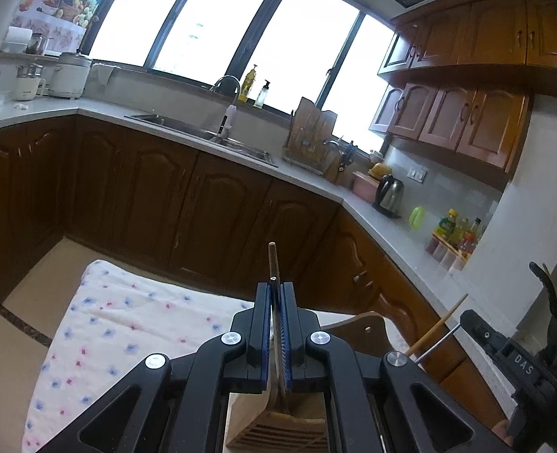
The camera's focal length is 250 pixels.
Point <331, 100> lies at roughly 1.66 m from the camera.
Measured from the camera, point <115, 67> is 1.15 m away.
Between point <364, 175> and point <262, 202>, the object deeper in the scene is point <364, 175>.
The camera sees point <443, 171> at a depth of 1.24 m.
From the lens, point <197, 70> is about 1.43 m away.
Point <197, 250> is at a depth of 1.20 m.
